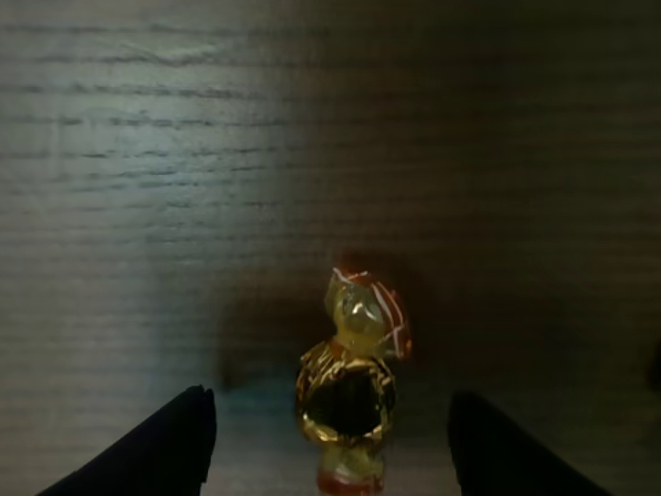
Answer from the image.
| fingertips to the gold candy seen at column 347, row 393 | 1.3 centimetres |
